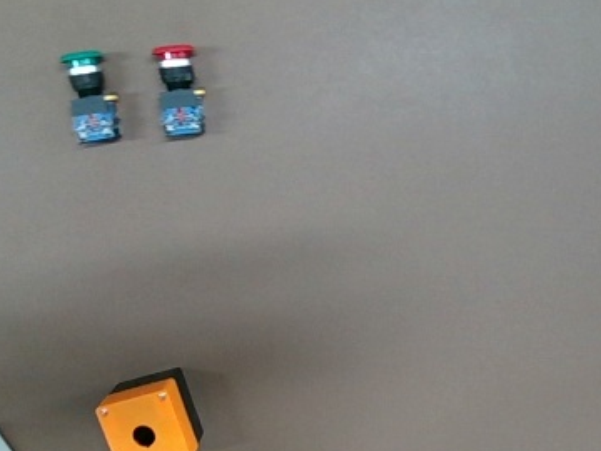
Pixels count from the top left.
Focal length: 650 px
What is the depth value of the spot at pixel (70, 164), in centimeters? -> Around 63.2 cm
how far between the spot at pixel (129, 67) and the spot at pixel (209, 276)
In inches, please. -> Around 8.2 in
